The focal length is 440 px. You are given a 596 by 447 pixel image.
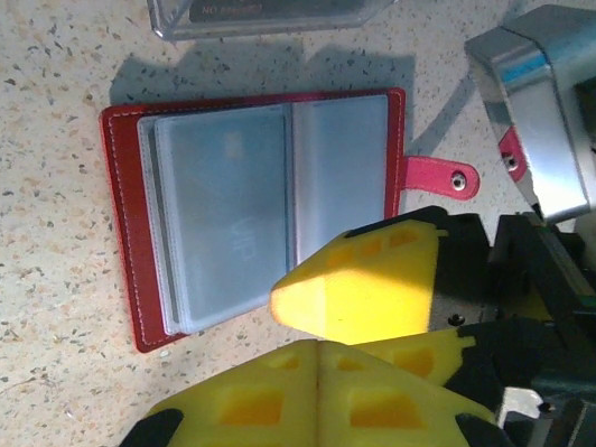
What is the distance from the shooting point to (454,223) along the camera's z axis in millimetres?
146

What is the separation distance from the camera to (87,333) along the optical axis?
180mm

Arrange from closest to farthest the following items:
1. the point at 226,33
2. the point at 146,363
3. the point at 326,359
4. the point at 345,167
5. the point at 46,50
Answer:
the point at 326,359
the point at 46,50
the point at 226,33
the point at 146,363
the point at 345,167

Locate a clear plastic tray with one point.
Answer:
[290, 26]

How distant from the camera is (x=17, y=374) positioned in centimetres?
16.9

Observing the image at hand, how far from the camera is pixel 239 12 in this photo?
17.2cm

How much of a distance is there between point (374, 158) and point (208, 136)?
99 mm

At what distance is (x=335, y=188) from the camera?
224 millimetres

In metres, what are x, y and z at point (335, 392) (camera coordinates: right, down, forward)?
(0.006, 0.027, 0.070)

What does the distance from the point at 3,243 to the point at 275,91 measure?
0.399 ft

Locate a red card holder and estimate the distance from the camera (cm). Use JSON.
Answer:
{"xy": [247, 212], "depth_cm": 19.5}

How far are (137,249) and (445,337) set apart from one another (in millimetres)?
122

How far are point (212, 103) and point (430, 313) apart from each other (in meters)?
0.12

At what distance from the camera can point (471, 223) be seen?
14.5cm

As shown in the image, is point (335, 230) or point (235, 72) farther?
point (335, 230)

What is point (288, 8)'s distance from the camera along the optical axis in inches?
7.03

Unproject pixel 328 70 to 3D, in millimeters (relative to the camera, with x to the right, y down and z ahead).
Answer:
(15, -75, 211)

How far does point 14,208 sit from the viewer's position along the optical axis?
151 mm

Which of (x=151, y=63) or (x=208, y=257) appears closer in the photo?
(x=151, y=63)
